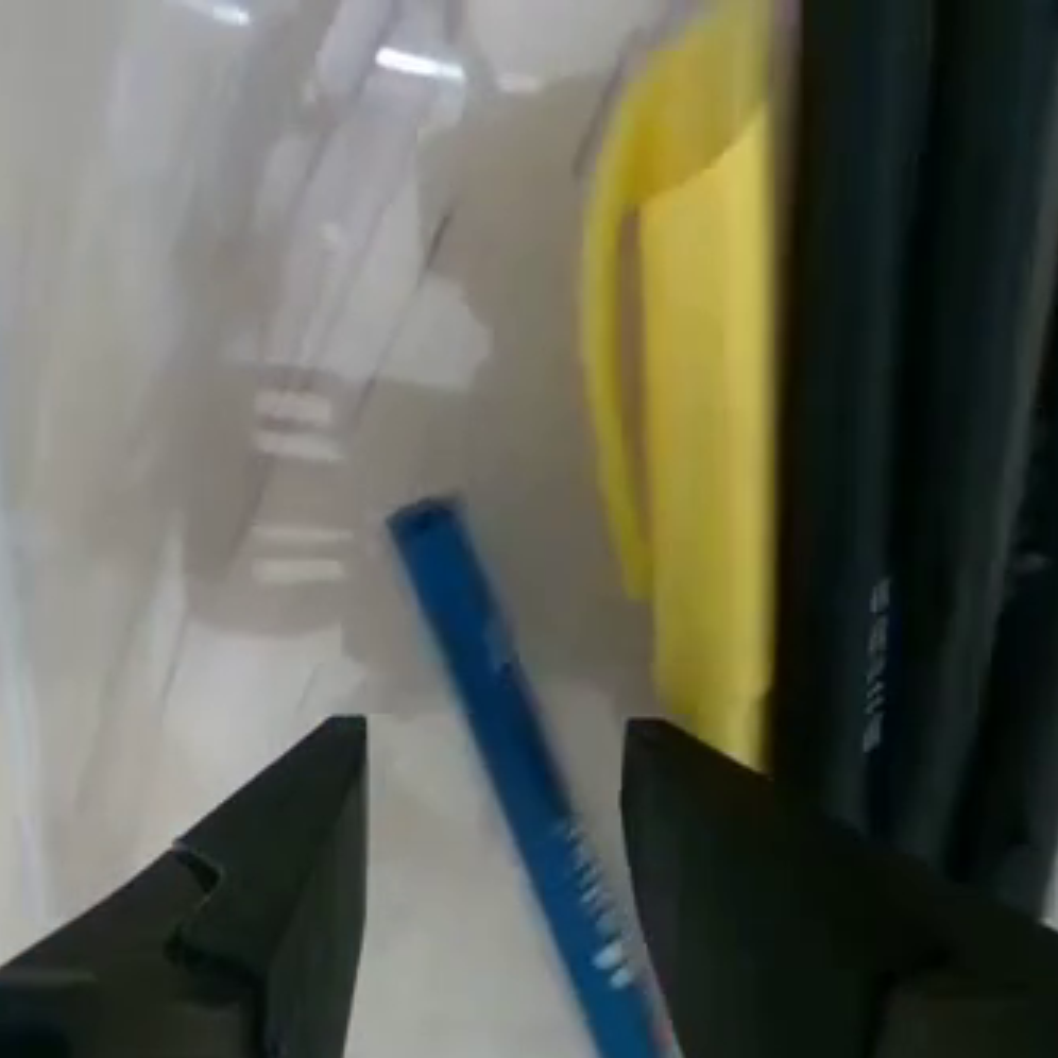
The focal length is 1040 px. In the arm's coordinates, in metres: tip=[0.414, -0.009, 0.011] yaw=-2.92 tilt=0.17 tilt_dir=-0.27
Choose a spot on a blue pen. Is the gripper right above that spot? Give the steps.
Blue pen: pixel (428, 527)
Where the gripper would land: (513, 718)
Offset right in the image ≈ -0.010 m
Offset up in the image ≈ 0.022 m
Image right, in the arm's axes = (cos(yaw), sin(yaw)) = (cos(-2.92), sin(-2.92)) = (-0.976, -0.220)
Image up, in the arm's axes = (-sin(yaw), cos(yaw)) = (0.220, -0.976)
Move = offset right * image right + offset up * image up = -0.010 * (-0.976, -0.220) + 0.022 * (0.220, -0.976) = (0.015, -0.019) m
Goal = tip + move = (0.414, -0.009) + (0.015, -0.019) = (0.429, -0.028) m
Length of the move = sqrt(0.015^2 + (-0.019)^2) = 0.024 m
Lined up (within 0.02 m)? 0.024 >= 0.02, so no
